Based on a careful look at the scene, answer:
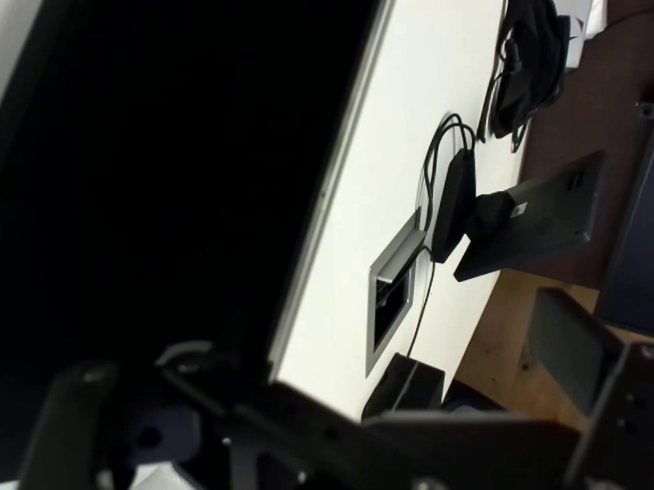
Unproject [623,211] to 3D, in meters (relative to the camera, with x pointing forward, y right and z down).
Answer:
(1.437, 0.822, -0.092)

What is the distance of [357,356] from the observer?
0.582 meters

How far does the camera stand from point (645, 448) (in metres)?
0.082

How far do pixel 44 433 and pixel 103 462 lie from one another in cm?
1.5

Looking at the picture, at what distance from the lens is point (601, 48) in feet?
4.285

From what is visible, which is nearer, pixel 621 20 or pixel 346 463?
pixel 346 463

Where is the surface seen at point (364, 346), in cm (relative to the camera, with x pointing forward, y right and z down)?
(59.3, 4.3, 12.0)

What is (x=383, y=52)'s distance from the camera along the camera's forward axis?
0.437m

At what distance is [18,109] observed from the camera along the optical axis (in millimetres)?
168

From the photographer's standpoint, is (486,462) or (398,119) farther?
(398,119)

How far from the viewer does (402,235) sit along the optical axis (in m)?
0.619

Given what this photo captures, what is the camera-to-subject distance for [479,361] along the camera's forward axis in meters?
2.544

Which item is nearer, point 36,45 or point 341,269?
point 36,45

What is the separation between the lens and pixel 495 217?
2.537ft

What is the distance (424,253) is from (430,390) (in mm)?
191

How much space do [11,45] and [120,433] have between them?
144mm

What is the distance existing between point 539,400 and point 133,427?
2.668 m

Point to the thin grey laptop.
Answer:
(154,204)
